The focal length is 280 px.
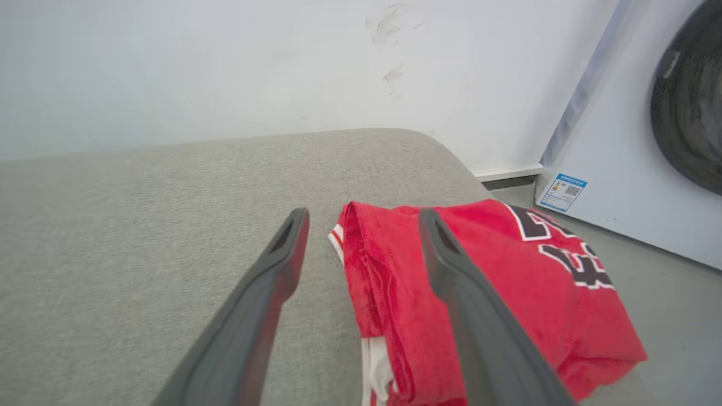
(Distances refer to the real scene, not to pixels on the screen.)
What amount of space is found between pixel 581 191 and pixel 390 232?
2.425ft

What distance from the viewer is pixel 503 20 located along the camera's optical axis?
0.534 metres

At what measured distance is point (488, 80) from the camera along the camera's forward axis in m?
0.610

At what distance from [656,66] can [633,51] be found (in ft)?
0.166

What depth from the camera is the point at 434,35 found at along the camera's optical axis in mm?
527

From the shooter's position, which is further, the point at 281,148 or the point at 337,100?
the point at 337,100

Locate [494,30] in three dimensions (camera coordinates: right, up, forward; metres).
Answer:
(0.271, 0.342, 0.544)

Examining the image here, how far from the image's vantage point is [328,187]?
0.944ft

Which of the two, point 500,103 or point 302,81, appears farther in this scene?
point 500,103

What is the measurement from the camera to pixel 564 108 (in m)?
0.704

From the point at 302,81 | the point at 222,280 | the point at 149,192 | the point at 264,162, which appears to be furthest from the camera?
the point at 302,81

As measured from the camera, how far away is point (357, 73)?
54.3cm

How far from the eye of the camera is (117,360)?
15.3 centimetres

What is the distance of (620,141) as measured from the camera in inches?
23.35

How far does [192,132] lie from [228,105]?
9.4 cm

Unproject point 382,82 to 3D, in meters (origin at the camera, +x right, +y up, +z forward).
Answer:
(0.045, 0.243, 0.563)

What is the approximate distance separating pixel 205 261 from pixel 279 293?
0.164 metres

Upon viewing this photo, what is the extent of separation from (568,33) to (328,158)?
631 mm

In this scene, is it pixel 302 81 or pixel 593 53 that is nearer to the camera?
pixel 302 81

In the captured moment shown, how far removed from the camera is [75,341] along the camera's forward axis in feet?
0.519

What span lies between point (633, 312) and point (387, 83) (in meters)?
0.715

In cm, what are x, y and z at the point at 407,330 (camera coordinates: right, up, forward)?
(2.3, -6.4, 13.6)

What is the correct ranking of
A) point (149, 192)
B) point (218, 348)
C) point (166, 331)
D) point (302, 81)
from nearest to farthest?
point (218, 348) < point (166, 331) < point (149, 192) < point (302, 81)
